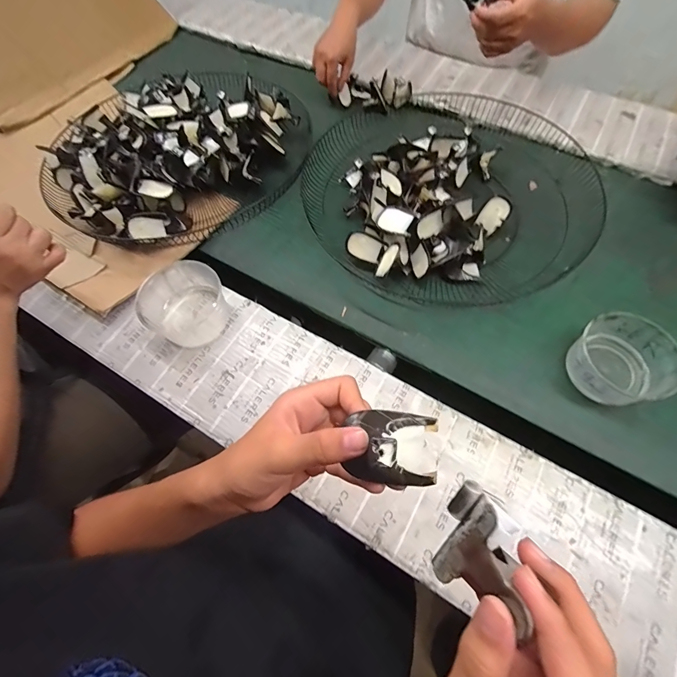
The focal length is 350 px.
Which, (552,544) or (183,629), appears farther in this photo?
(552,544)

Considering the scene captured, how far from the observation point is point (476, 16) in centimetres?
57.7

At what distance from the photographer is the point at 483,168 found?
0.670 metres

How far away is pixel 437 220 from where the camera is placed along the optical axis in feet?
1.940

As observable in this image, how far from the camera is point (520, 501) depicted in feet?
1.390

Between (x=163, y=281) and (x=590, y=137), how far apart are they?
84.4cm

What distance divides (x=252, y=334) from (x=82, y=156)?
459mm

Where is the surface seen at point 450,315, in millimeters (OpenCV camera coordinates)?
(177, -36, 556)

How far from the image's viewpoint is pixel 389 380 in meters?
0.495

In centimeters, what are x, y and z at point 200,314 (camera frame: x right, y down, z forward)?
(-21.3, -3.7, 54.7)

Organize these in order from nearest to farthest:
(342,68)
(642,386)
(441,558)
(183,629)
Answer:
1. (441,558)
2. (183,629)
3. (642,386)
4. (342,68)

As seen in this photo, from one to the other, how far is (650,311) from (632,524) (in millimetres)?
324

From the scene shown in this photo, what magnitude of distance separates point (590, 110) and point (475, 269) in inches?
19.92

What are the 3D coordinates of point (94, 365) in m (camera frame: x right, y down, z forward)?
(-0.469, 0.051, 0.678)

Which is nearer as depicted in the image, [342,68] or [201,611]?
[201,611]

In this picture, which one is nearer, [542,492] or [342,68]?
[542,492]

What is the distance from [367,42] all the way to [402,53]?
9.6cm

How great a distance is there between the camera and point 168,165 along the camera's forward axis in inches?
24.38

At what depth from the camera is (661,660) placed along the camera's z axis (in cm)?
35.6

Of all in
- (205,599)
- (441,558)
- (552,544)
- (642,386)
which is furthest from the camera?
(642,386)

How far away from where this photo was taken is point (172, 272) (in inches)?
20.89

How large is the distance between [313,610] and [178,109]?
2.768 ft

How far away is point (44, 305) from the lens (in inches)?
23.15
